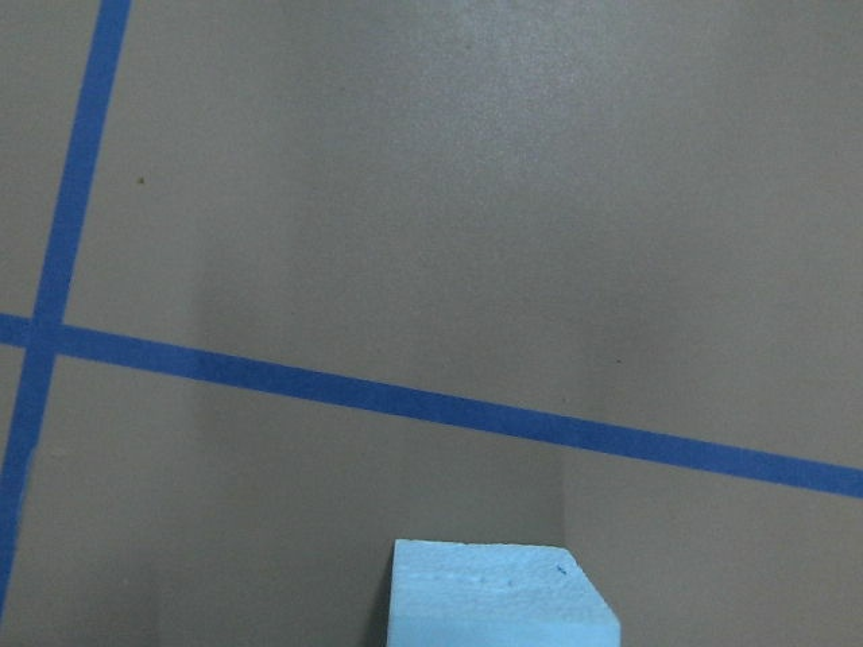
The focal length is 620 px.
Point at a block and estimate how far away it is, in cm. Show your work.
Pixel: (460, 593)
Opposite edges: (391, 593), (598, 593)
Span in pixels = 598 - 391 = 207 px
Actual span: about 5.6 cm
Depth = focal length * actual span / span in pixels = 620 * 5.6 / 207 = 16.8 cm
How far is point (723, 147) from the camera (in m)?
0.218
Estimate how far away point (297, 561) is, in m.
0.211
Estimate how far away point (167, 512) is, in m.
0.209
